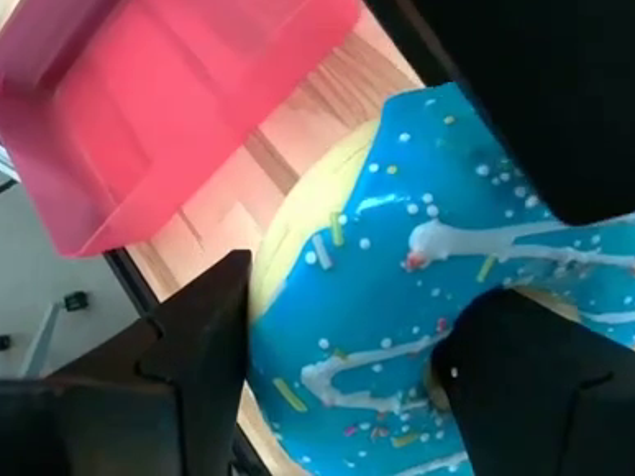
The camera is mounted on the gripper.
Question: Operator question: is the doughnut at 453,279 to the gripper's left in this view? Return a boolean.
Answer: false

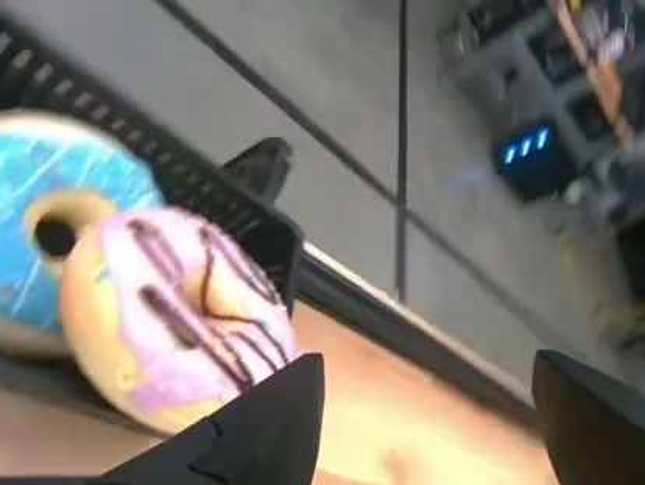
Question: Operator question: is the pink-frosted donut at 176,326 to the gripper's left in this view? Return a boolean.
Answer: true

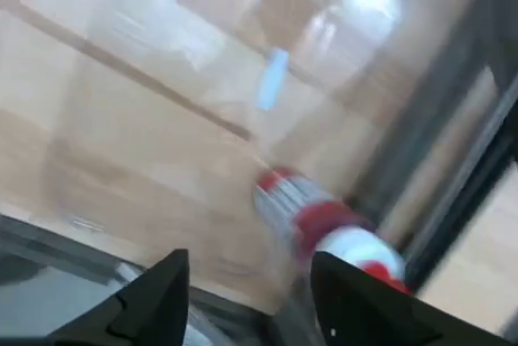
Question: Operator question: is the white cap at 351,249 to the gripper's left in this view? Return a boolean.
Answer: false

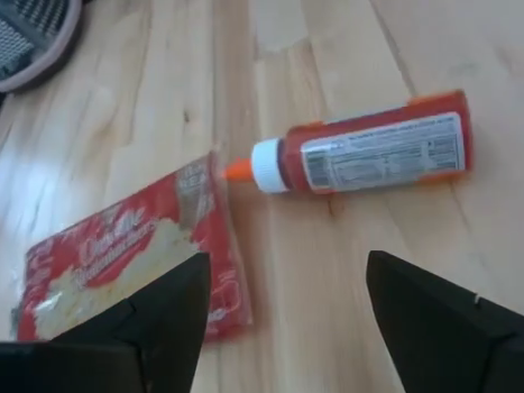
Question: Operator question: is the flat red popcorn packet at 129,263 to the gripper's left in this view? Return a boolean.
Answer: true

